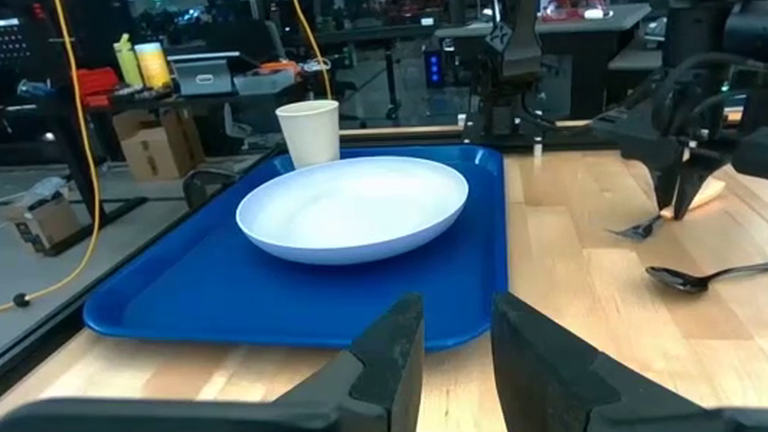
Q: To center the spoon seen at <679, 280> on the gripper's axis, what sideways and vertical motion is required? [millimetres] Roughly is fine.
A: 202 mm right; 108 mm down.
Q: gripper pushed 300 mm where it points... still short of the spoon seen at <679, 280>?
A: No.
